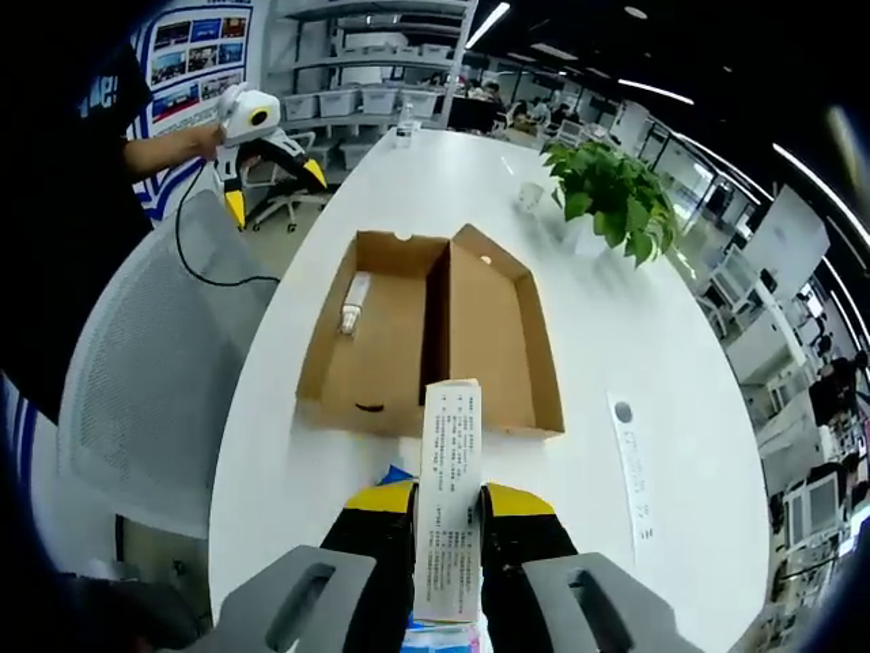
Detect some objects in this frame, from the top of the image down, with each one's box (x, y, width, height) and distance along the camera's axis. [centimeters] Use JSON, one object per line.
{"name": "clear plastic bottle", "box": [397, 101, 18, 47], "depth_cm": 88.7}
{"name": "metal shelf", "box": [280, 113, 160, 19], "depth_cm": 159.3}
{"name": "green potted plant", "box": [544, 141, 134, 126], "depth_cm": 46.8}
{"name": "white cup", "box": [518, 182, 26, 33], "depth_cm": 70.1}
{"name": "open brown cardboard box", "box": [298, 224, 266, 213], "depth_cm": 36.2}
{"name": "white tube", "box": [340, 272, 31, 63], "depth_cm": 39.9}
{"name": "white paper strip", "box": [413, 380, 68, 242], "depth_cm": 10.2}
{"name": "white paper strip", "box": [608, 395, 49, 171], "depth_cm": 38.0}

